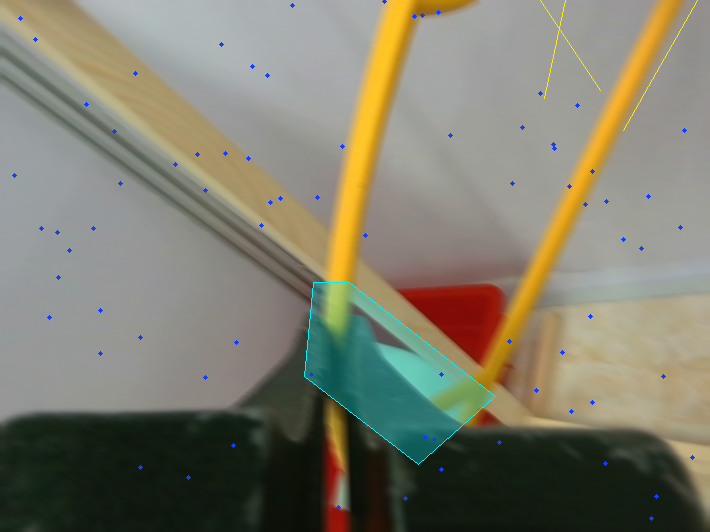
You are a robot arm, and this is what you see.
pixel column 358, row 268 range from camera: 318 mm.
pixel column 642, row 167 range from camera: 436 mm.
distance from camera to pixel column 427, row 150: 479 mm.
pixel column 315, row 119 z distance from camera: 476 mm.
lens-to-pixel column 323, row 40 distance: 401 mm.
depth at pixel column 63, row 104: 497 mm.
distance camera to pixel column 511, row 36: 361 mm.
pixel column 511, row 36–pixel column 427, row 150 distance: 139 mm.
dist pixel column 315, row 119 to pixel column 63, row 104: 273 mm.
